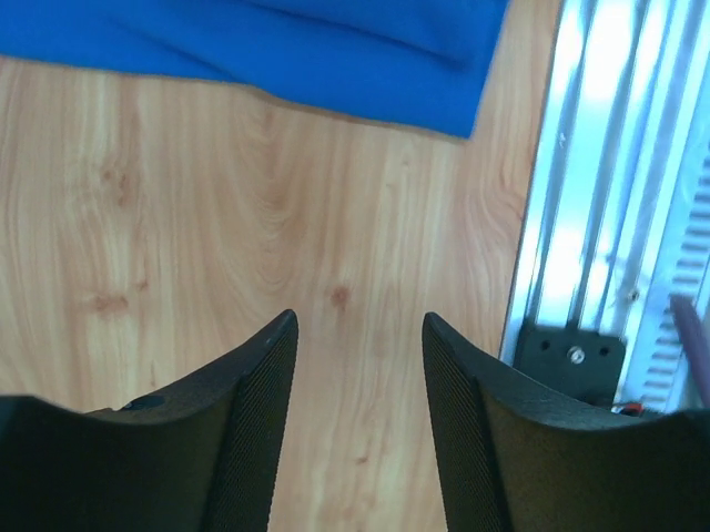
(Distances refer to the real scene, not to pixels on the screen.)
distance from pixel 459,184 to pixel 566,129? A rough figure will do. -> Around 3 in
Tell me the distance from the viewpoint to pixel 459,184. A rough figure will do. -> Around 11 in
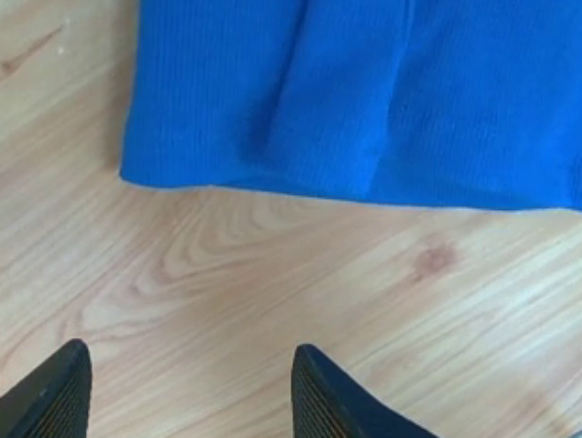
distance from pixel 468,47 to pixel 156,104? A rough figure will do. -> Around 4 in
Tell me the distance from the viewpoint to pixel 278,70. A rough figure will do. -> Around 8 in
